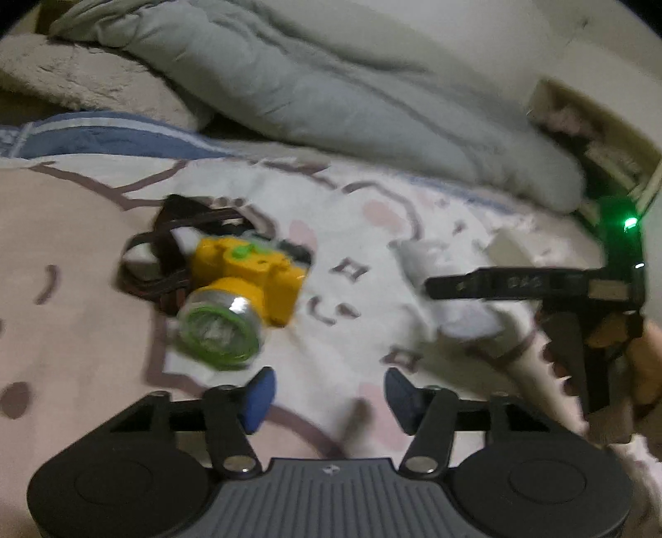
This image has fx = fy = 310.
the depth at the cartoon-print bedsheet at (352,231)?
0.308 m

Can you tell if the yellow headlamp at (244,285) is more than 0.067 m away from the camera? Return a boolean.
true

I'd like to know which is nearer the camera: the spot at (508,65) or the packet at (463,318).
the packet at (463,318)

What's the extra depth of the spot at (526,355) beyond the spot at (317,426)?
0.108 m

Find the distance between the spot at (90,241) and the camera.
0.174 m

If I'm looking through this camera, how far away is the spot at (224,170)?
0.289 m

